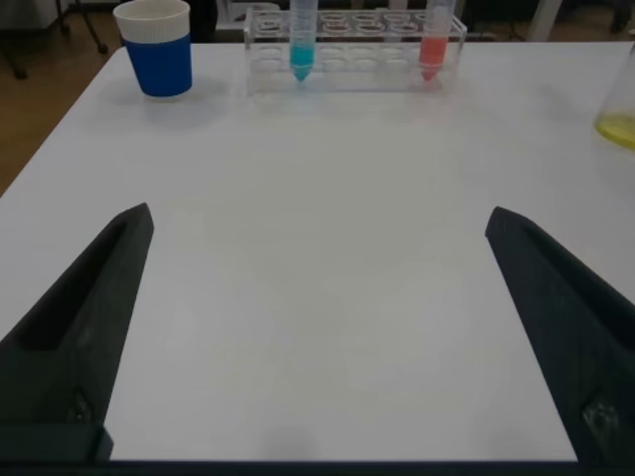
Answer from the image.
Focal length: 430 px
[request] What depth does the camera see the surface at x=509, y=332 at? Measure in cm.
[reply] 27.3
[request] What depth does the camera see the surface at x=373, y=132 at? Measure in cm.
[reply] 43.7
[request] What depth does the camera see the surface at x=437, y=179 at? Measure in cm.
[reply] 38.6
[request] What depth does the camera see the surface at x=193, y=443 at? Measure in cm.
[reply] 21.3
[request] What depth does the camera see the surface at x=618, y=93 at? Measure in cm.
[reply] 42.0
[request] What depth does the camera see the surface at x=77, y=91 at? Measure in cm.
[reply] 205.2
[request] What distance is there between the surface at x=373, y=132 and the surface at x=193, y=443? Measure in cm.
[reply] 33.0
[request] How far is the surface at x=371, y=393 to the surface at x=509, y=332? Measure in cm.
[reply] 9.9
